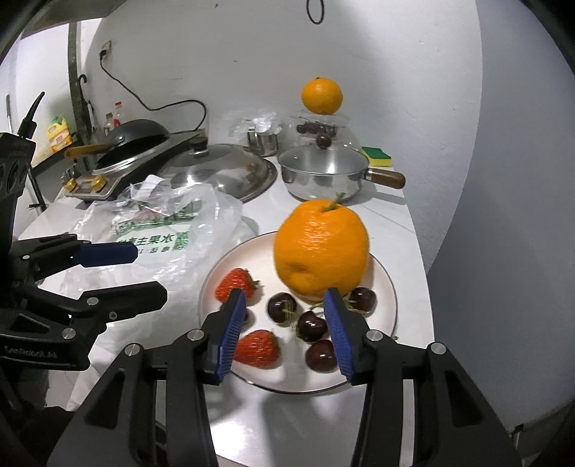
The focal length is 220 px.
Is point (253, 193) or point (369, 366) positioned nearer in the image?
point (369, 366)

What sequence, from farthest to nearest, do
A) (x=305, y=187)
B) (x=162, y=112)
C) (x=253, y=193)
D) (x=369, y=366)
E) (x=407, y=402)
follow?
(x=162, y=112) > (x=253, y=193) > (x=305, y=187) > (x=407, y=402) > (x=369, y=366)

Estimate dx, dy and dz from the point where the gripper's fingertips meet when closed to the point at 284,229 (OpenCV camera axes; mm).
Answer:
(-1, -42, 67)

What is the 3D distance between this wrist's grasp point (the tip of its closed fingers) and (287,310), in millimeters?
65

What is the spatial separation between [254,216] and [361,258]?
22.2 centimetres

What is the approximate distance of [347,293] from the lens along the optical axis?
19.1cm

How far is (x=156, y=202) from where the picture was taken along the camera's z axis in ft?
1.079

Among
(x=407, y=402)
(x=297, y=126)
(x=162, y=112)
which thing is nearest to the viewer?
(x=407, y=402)

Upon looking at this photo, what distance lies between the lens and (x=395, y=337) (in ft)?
0.592

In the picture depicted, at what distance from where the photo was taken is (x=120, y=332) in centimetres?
18.5

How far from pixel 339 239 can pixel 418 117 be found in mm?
558

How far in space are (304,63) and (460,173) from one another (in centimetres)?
56.9

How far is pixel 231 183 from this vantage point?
0.401m

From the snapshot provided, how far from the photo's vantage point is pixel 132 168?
40.7cm

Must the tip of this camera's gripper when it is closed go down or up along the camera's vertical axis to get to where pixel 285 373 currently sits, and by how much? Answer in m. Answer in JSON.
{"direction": "down", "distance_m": 0.075}

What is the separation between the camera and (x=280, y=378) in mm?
149

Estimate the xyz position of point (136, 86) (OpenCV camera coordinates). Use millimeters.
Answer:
(-626, -628, 617)

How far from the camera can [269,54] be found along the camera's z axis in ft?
1.581

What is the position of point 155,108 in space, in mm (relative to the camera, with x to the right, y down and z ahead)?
(-515, -510, 670)

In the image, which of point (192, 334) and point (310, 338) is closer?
point (192, 334)

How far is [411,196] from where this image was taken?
0.621 m

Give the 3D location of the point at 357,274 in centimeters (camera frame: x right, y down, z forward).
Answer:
(6.2, 3.3, 17.8)

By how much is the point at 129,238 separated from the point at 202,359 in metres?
0.363

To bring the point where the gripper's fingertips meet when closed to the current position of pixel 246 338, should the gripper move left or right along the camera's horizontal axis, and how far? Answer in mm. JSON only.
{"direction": "left", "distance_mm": 31}

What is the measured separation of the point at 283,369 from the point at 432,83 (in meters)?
0.702

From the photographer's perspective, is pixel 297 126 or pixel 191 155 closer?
pixel 191 155

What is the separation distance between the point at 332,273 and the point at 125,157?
0.585 m
